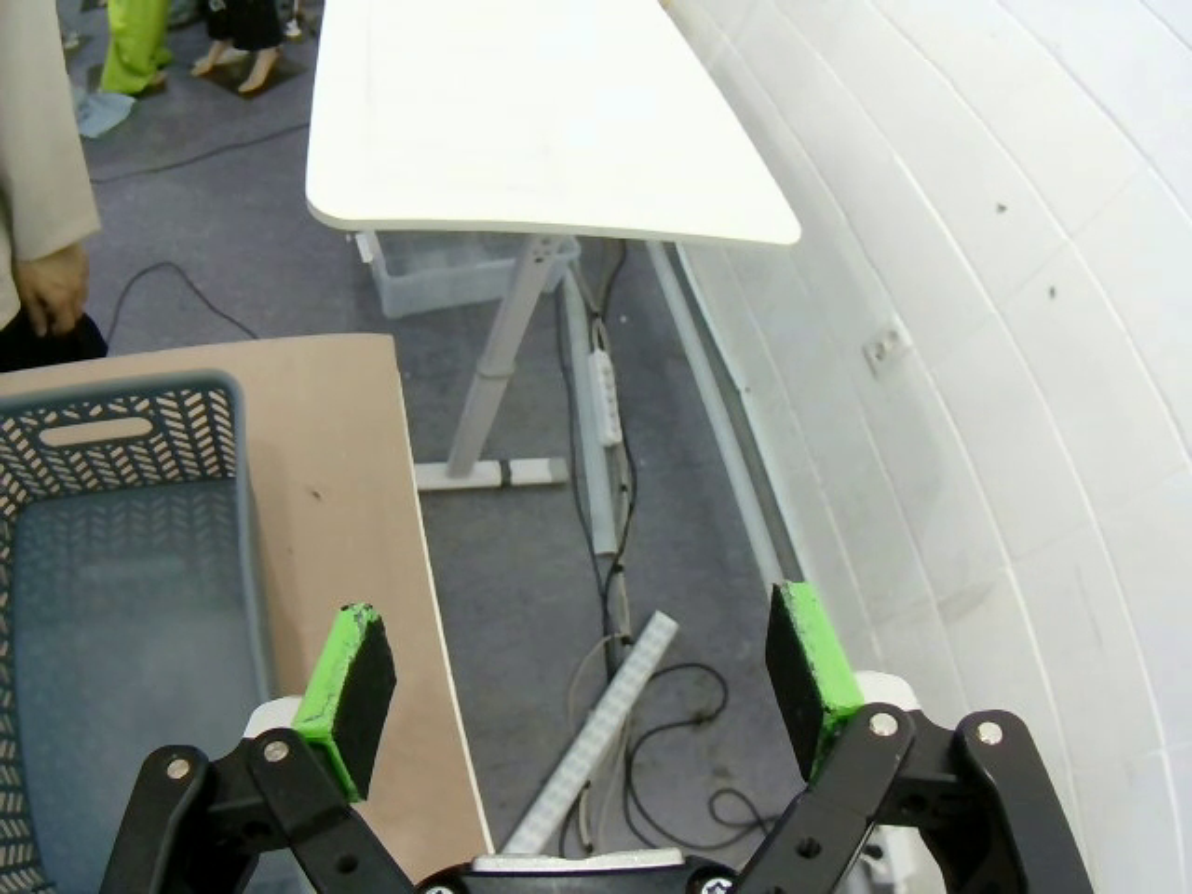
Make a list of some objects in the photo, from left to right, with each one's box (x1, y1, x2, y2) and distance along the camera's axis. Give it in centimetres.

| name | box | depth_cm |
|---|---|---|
| gray plastic basket | [0, 372, 274, 894] | 37.3 |
| white table | [307, 0, 799, 490] | 75.1 |
| clear plastic bin | [356, 233, 581, 318] | 154.8 |
| white power strip | [501, 611, 678, 855] | 131.2 |
| white power strip | [589, 348, 624, 447] | 169.2 |
| black cable | [622, 661, 775, 851] | 128.0 |
| white wall socket | [862, 320, 911, 378] | 128.8 |

